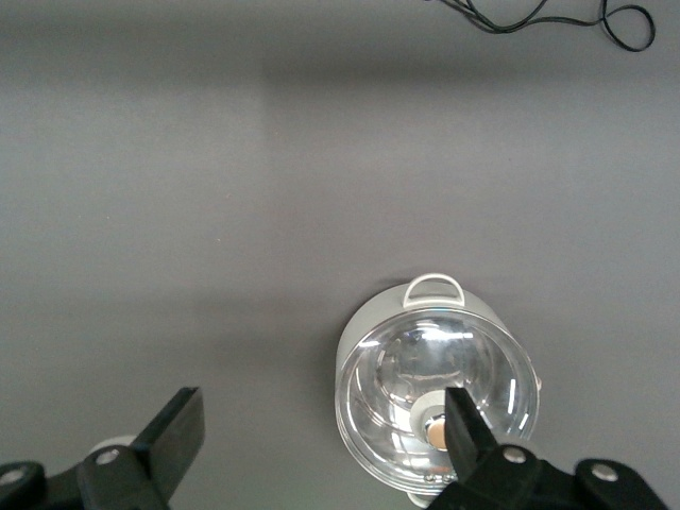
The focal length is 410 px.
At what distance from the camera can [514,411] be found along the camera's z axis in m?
0.531

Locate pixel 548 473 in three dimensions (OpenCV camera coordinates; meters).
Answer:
(0.052, 0.055, 0.103)

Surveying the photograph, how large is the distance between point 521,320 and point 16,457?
0.820 metres

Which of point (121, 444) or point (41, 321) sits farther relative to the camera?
point (41, 321)

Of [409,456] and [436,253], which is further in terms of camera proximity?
[436,253]

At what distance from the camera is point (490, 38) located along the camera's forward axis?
53.8cm

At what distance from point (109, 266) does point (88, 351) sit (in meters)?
0.141

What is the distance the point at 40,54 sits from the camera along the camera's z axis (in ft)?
1.819

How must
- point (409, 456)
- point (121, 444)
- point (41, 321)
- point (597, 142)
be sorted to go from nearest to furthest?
1. point (121, 444)
2. point (409, 456)
3. point (597, 142)
4. point (41, 321)

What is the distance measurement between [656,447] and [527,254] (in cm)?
37.3

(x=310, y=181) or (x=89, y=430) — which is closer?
(x=310, y=181)

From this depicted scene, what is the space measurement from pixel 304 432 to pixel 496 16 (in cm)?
65.5

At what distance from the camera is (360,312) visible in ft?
1.831

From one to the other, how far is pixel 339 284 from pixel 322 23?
0.353 m

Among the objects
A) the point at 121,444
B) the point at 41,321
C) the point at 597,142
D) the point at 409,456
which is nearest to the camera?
the point at 121,444

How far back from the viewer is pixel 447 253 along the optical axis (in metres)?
0.587

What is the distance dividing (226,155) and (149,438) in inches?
19.87

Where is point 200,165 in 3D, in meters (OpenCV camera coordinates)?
(-0.200, -0.128, 0.574)

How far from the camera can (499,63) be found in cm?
54.3

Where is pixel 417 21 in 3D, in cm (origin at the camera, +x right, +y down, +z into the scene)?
(9.7, -30.9, 53.7)

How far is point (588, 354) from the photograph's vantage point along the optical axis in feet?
1.990

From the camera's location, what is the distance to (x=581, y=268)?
58.5 cm

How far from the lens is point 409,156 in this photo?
56.5 cm
